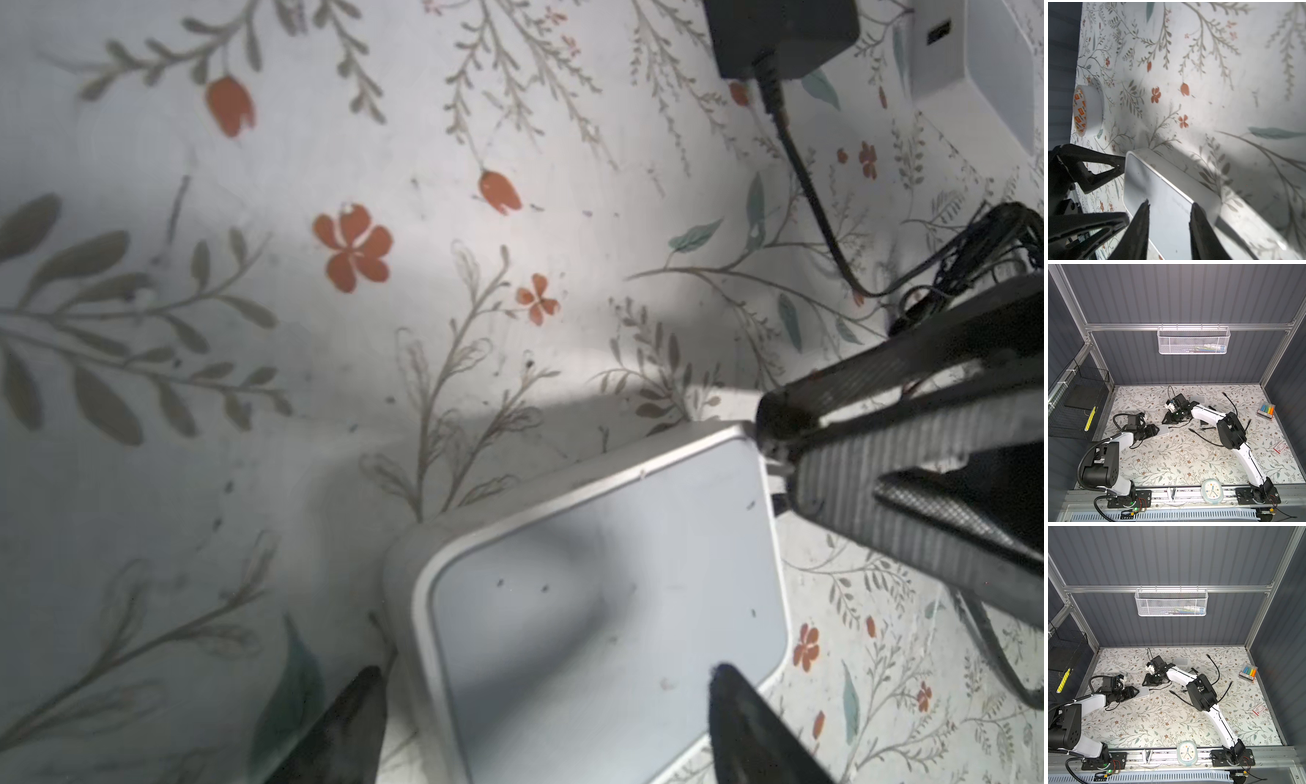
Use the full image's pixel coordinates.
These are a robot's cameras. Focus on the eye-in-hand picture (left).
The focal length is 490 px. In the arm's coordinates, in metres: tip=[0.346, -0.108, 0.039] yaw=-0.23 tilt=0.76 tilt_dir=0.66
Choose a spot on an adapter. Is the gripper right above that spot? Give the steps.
Adapter: pixel (786, 25)
Going straight down, the gripper lands at: (529, 689)
Offset right in the picture ≈ 0.090 m
Offset up in the picture ≈ 0.170 m
Picture right, in the arm's axes = (cos(yaw), sin(yaw)) = (cos(-0.23), sin(-0.23)) = (0.974, -0.228)
Picture up, in the arm's axes = (-sin(yaw), cos(yaw)) = (0.228, 0.974)
Move = offset right × picture right + offset up × picture up = 0.090 × (0.974, -0.228) + 0.170 × (0.228, 0.974) = (0.126, 0.145) m
Goal = tip + move = (0.346, -0.108) + (0.126, 0.145) = (0.472, 0.037) m
Distance to move = √(0.126² + 0.145²) = 0.192 m
Lined up (within 0.02 m)? 0.192 ≥ 0.02, so no
